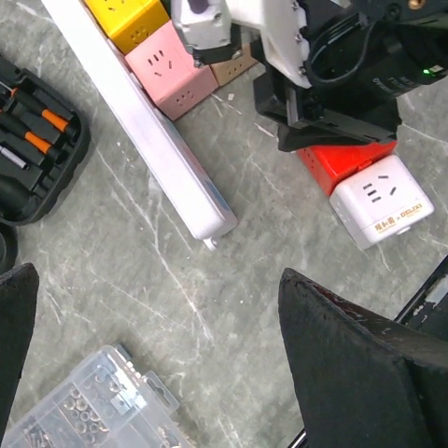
### Right or left: which way would the white socket cube at x=382, y=199 need to move to be horizontally centred in the frame?
Left

### What's the sideways direction that gets the gripper clear of the red cube at x=339, y=161?
Left

### fingertips past the red cube at x=339, y=161 after moving the gripper 3 in forward? True or false?
False

### Does a forward move of 8 in take the gripper's fingertips past the white socket cube at x=382, y=199? True or false?
True

